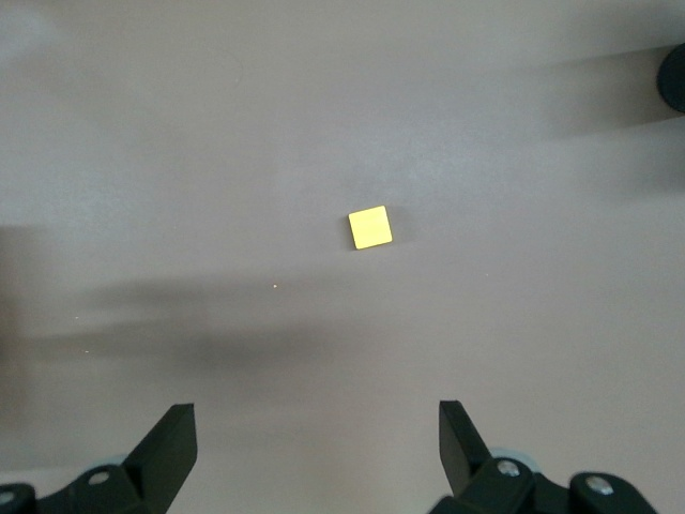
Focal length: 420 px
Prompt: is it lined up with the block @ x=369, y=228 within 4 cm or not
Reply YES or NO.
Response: NO.

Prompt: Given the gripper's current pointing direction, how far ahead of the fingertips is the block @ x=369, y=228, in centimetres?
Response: 40.9 cm.

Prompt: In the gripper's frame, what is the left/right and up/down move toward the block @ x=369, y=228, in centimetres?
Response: 4.8 cm right / 5.4 cm up.

